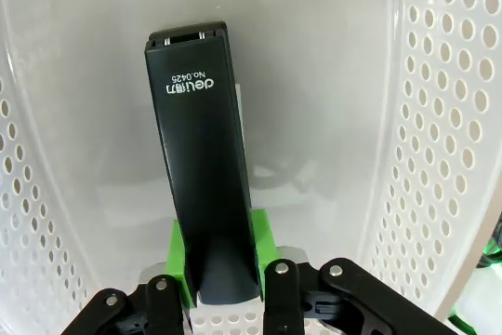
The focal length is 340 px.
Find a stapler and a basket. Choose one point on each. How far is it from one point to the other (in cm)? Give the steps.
Stapler: pixel (199, 192), depth ≈ 11.9 cm
Basket: pixel (436, 97), depth ≈ 12.2 cm
Offset in the image plane ≈ 10.7 cm
Depth offset = 12.2 - 11.9 = 0.3 cm
Total distance = √(offset in the image plane² + depth offset²) = √(10.7² + 0.3²) = 10.7 cm
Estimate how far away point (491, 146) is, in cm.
9.3
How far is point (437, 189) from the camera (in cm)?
12.9
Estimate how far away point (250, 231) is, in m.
0.124
